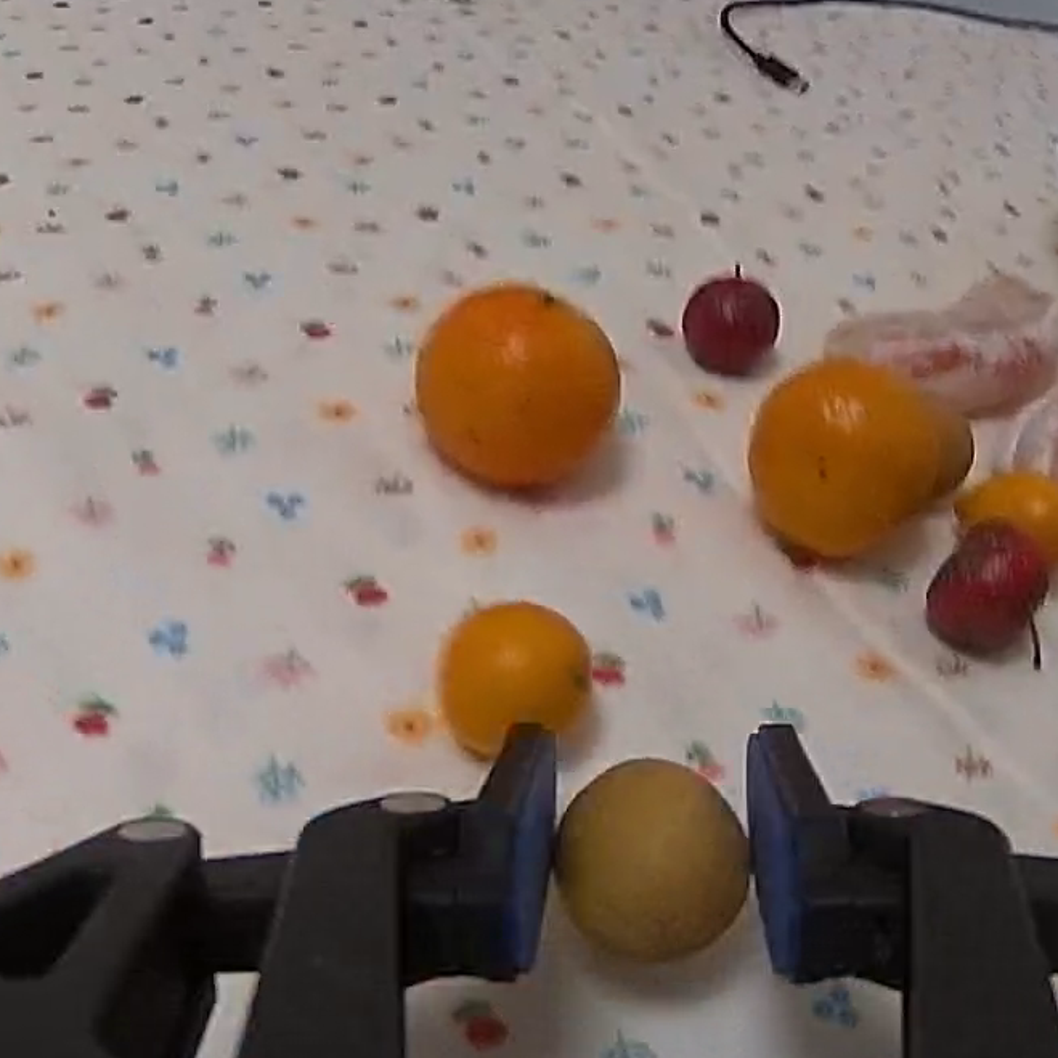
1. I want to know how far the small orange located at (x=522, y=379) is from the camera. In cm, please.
23.0 cm
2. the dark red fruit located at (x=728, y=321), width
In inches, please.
1.0 in
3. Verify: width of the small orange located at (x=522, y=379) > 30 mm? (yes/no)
yes
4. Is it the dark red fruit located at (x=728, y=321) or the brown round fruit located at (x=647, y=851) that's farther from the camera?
the dark red fruit
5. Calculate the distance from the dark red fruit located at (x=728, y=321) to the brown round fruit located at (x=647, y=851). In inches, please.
6.8 in
